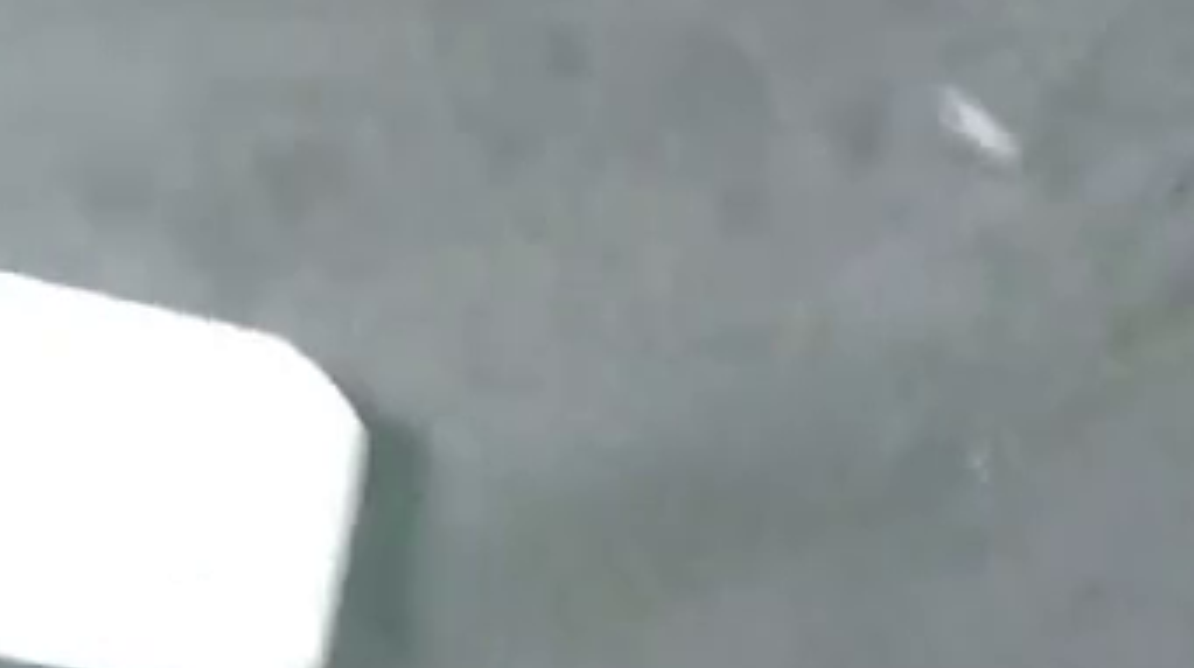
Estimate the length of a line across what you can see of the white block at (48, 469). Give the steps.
Real size ≈ 3.5 cm
Edge pixels: (7, 657), (88, 292)
Size in the image = √((88 − 7)² + (657 − 292)²) = 374 px
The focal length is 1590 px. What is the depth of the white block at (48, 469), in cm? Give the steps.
Depth = focal length × real size ÷ size in the image = 1590 × 3.5 ÷ 374 = 14.9 cm
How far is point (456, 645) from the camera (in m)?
0.169
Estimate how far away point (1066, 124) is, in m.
0.177
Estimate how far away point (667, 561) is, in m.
0.171
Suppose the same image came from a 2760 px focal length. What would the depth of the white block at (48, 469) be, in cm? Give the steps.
Depth = focal length × real size ÷ size in the image = 2760 × 3.5 ÷ 374 = 25.8 cm
